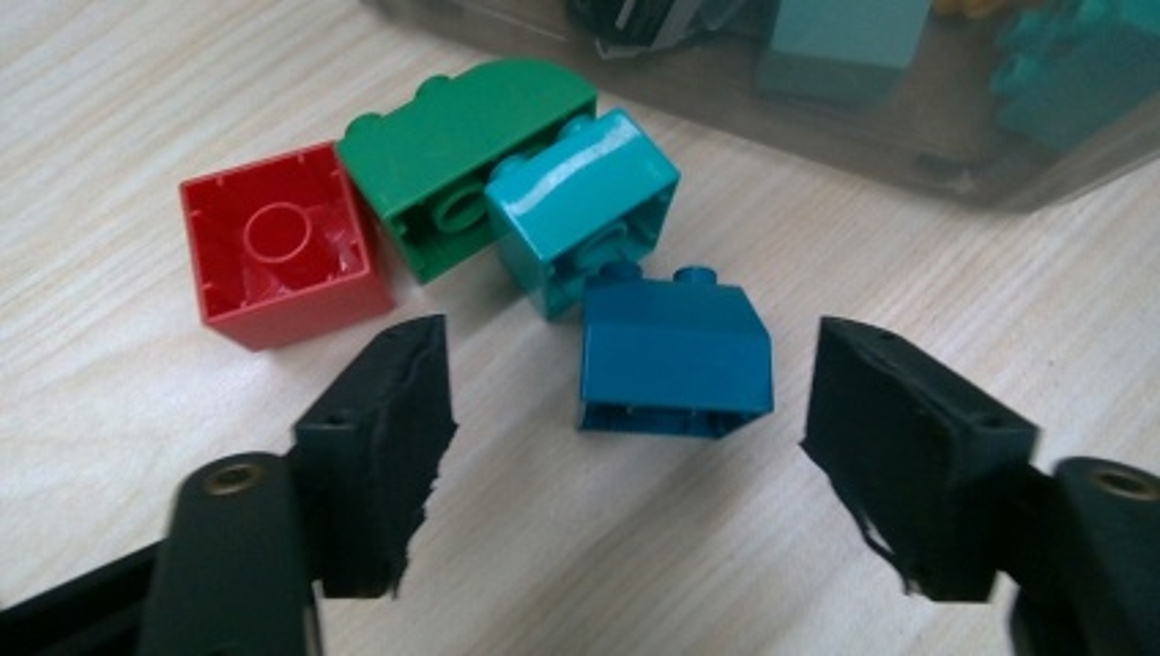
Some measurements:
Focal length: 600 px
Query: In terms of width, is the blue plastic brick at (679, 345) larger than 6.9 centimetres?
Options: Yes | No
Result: No
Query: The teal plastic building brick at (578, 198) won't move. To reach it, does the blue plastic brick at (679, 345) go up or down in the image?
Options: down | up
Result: up
